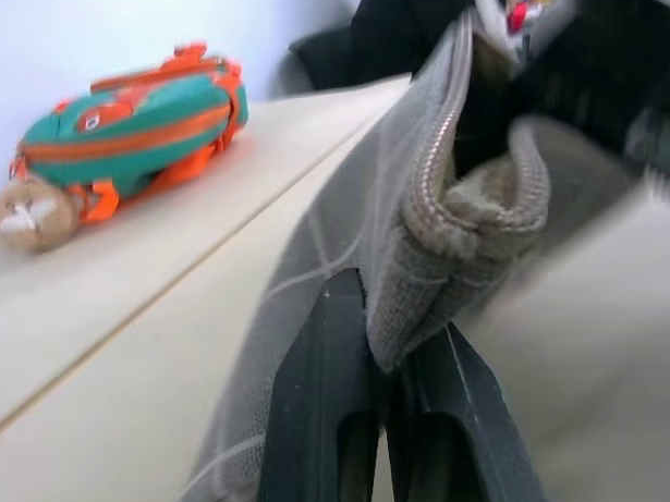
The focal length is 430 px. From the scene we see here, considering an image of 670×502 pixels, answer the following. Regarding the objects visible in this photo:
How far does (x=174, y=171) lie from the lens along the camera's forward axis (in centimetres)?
48.5

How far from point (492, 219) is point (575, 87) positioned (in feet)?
0.237

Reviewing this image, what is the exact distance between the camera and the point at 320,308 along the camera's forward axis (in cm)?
7.2

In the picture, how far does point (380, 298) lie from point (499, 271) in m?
0.017

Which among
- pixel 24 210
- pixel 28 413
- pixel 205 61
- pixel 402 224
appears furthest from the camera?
pixel 205 61

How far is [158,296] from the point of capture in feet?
0.951

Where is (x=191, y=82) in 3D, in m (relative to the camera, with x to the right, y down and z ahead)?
(-0.162, -0.190, 0.482)

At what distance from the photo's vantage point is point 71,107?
0.514m

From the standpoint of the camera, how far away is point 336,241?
0.114 m

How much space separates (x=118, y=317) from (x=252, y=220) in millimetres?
126

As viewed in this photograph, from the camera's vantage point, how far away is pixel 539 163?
0.073 metres

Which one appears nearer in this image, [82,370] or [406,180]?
[406,180]

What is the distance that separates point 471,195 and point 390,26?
0.936 metres

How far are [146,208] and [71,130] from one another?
0.424ft

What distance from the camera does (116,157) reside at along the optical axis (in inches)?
16.31

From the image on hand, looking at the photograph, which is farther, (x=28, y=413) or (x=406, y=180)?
(x=28, y=413)

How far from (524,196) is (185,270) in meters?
0.284

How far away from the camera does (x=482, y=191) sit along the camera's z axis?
0.209ft

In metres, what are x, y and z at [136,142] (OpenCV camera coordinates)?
(-0.192, -0.106, 0.416)

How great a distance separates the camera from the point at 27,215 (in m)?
0.389

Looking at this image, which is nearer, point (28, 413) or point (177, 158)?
point (28, 413)

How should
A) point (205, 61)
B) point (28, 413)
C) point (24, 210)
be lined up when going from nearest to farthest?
1. point (28, 413)
2. point (24, 210)
3. point (205, 61)

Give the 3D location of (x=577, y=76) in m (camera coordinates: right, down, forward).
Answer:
(0.060, -0.043, 0.105)
